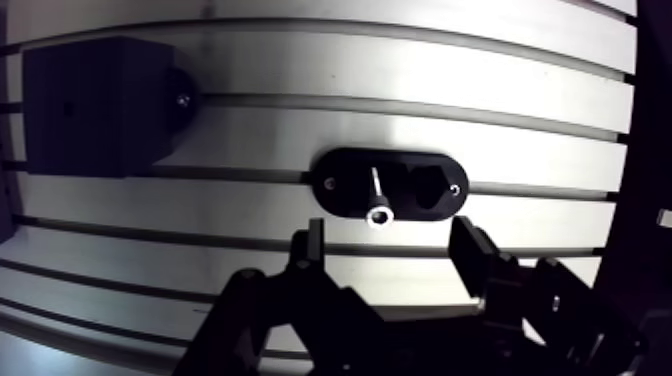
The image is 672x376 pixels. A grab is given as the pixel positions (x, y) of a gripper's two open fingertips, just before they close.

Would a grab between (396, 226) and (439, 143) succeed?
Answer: Yes

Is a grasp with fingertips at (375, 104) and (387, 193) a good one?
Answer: No

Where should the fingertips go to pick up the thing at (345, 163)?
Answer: [[390, 147], [397, 233]]

